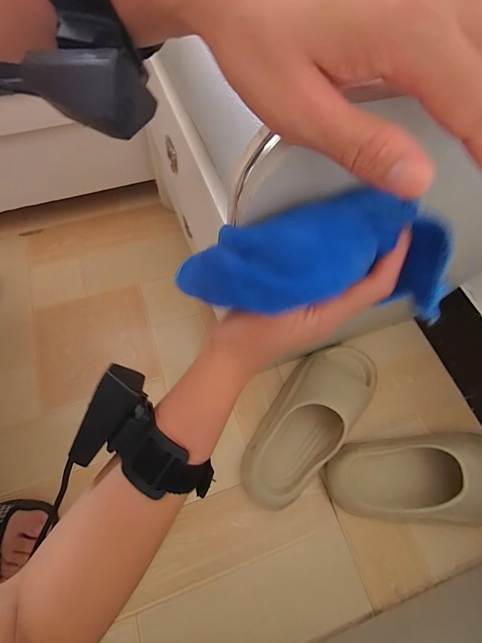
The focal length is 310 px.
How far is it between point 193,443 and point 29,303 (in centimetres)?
53.1

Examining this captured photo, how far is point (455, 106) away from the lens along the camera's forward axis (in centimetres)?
11.0

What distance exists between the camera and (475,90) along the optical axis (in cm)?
10.7

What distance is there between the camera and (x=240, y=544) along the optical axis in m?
0.457

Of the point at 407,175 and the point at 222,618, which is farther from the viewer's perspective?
the point at 222,618

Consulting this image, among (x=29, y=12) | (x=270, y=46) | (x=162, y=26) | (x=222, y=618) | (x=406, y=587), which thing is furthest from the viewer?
(x=406, y=587)

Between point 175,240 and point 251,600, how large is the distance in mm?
608

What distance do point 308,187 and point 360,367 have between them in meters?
0.438

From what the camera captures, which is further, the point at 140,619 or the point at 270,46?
the point at 140,619

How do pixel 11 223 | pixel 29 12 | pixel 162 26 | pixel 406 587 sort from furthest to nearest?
pixel 11 223
pixel 406 587
pixel 29 12
pixel 162 26

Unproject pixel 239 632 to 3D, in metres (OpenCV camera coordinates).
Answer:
(-0.004, 0.382, 0.399)

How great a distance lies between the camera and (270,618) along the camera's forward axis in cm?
40.7

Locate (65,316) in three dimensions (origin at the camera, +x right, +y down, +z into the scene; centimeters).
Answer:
(-32.6, -1.1, 56.6)

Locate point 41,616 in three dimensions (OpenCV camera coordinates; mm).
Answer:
(-113, 165, 177)

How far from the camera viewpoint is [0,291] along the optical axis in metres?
0.583

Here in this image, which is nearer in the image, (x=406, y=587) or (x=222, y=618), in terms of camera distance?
(x=222, y=618)

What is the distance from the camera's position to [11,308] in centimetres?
56.9

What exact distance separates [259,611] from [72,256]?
664 mm

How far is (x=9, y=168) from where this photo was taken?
501mm

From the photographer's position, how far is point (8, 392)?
1.685 feet

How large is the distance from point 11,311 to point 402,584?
75.9 centimetres

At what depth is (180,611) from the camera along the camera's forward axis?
0.415 metres

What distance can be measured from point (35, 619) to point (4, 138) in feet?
1.953
